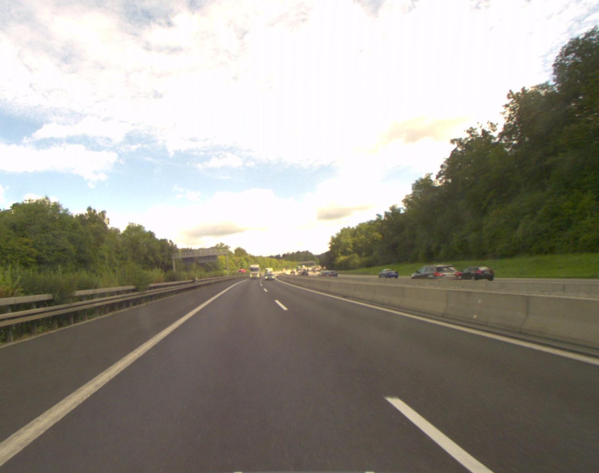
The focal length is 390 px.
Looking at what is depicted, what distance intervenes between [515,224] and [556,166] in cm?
1433

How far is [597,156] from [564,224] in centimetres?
1247

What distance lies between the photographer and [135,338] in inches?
381

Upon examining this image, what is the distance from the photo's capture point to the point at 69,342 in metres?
9.33

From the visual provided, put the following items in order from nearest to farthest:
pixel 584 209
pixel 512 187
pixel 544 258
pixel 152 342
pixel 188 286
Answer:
1. pixel 152 342
2. pixel 188 286
3. pixel 544 258
4. pixel 584 209
5. pixel 512 187

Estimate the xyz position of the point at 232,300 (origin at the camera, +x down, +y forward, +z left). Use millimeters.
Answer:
(3986, 23394, 4339)

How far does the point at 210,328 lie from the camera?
38.0 feet

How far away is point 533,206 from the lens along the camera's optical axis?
68411 millimetres

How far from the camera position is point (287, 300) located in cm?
2233

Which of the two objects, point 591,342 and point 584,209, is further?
point 584,209

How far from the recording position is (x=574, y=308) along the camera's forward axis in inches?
332

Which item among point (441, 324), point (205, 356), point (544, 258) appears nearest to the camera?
point (205, 356)

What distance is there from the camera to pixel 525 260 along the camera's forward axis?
5667 cm

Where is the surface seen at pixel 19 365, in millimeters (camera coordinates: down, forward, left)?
(2544, 6717, 5603)

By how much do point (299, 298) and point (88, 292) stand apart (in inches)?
475

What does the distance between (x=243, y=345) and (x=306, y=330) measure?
8.46ft

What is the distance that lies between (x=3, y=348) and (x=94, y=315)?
25.3 feet

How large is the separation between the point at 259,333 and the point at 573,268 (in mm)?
45120

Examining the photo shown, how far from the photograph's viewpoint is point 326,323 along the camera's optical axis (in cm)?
1233

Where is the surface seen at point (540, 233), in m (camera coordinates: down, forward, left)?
(0.14, 64.99, -34.80)

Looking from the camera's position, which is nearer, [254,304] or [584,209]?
[254,304]

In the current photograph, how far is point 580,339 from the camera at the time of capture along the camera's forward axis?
8.09 meters
